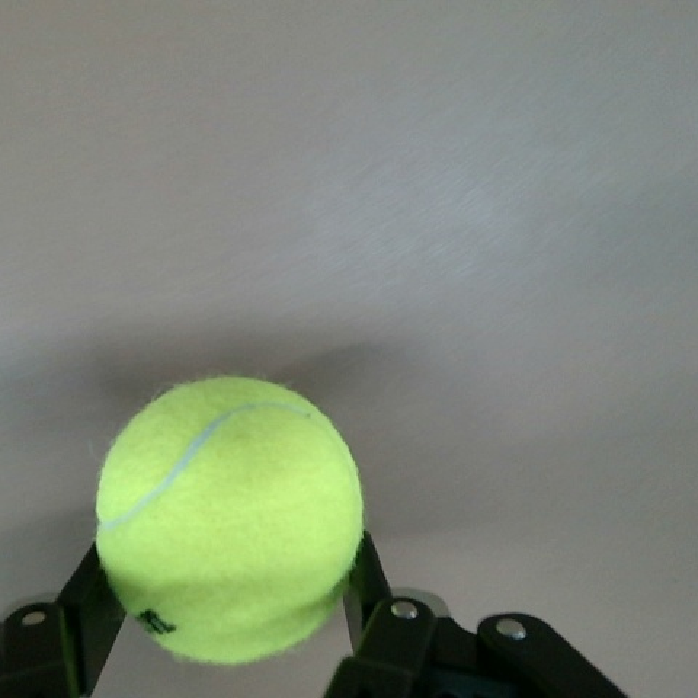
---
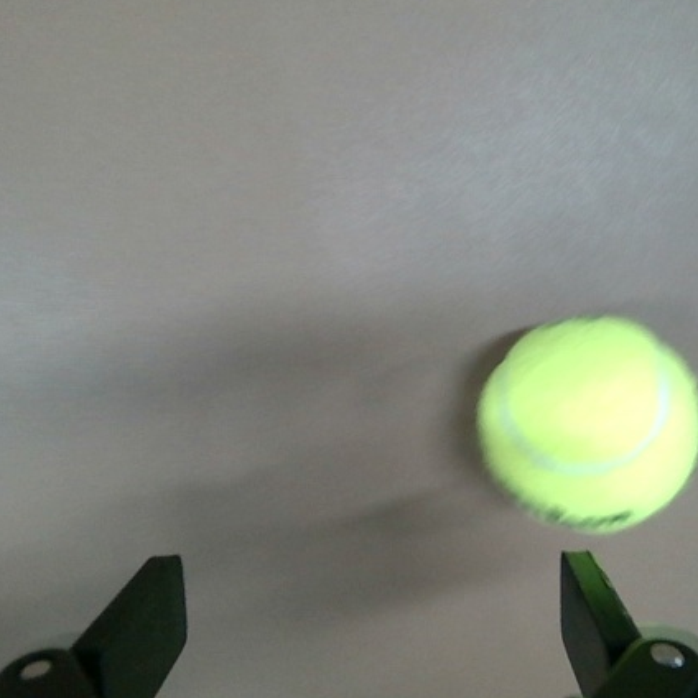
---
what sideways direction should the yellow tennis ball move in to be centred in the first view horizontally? right
